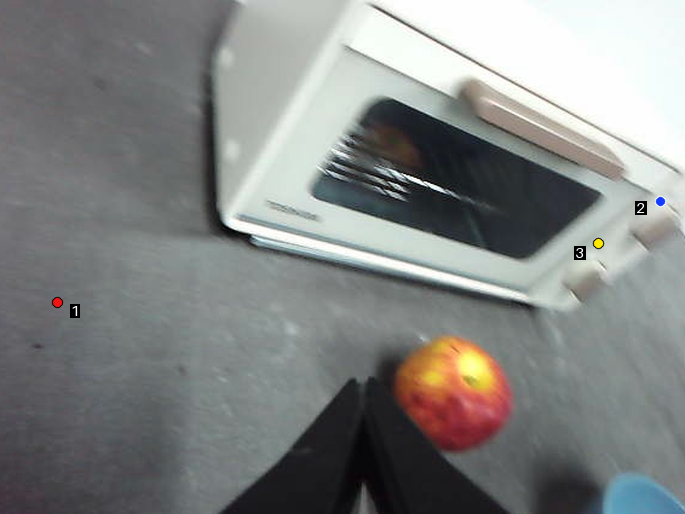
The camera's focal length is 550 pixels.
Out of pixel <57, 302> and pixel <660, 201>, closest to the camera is pixel <57, 302>.
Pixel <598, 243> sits 472 millimetres from the camera.
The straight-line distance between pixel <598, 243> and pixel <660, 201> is 59 millimetres.
